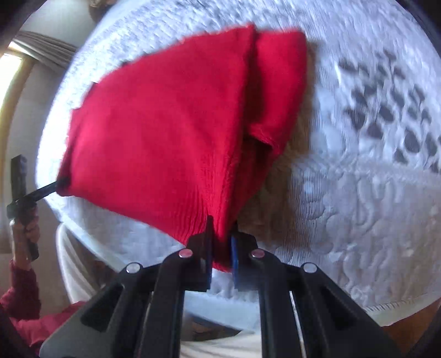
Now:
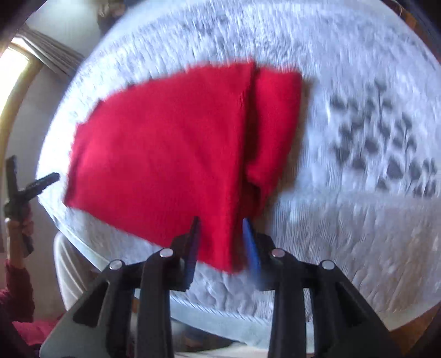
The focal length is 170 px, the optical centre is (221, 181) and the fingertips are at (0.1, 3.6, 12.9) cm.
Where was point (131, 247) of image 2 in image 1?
[129, 229]
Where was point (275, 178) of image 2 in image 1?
[283, 138]
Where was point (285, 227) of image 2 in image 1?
[299, 199]
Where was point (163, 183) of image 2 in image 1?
[157, 155]
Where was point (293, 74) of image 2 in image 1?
[296, 33]
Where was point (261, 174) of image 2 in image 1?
[265, 132]
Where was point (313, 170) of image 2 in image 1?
[327, 134]
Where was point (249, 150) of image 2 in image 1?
[250, 111]
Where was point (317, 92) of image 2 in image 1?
[324, 55]
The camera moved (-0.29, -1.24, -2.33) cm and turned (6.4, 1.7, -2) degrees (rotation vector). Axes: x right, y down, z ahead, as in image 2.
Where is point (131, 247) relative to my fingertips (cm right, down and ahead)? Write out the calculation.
Same point in image 1: (129, 229)
Lens distortion: too large to triangulate
Depth by eye ≈ 21.4 cm
Right of the camera ≈ -13.4 cm
Down from the camera ≈ 9.9 cm
From the fingertips = (right, down, depth) − fingertips = (-13.4, 9.9, 21.4) − (0.1, 3.6, 12.9) = (-13.5, 6.3, 8.5) cm
Between the fingers? no
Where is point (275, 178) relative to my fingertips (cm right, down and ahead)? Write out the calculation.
Same point in image 1: (283, 138)
Lens distortion: too large to triangulate
Depth by eye ≈ 15.6 cm
Right of the camera ≈ 5.2 cm
Down from the camera ≈ -0.3 cm
From the fingertips = (right, down, depth) − fingertips = (5.2, -0.3, 15.6) − (0.1, 3.6, 12.9) = (5.1, -3.9, 2.7) cm
Between the fingers? no
